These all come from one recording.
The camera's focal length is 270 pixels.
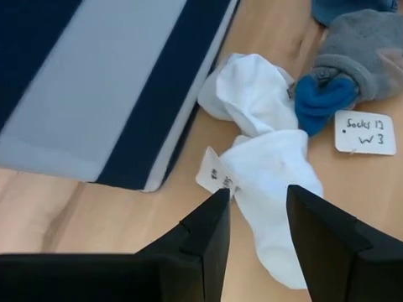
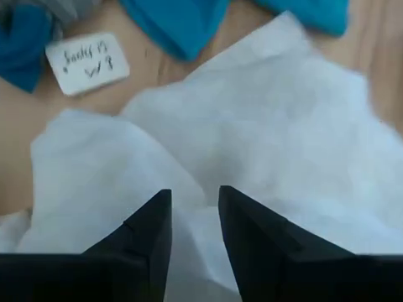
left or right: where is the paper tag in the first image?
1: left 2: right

2

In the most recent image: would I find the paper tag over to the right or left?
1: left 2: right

1

